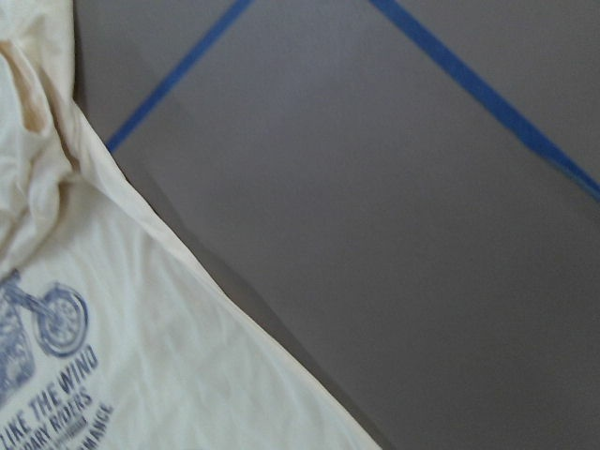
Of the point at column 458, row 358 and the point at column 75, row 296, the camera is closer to the point at column 458, row 358.
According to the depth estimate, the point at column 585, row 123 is 21.1 cm from the camera.
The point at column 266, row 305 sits 26.0 cm from the camera.
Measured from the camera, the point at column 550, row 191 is 21.5 cm away.
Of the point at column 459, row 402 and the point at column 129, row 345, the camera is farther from the point at column 129, row 345.
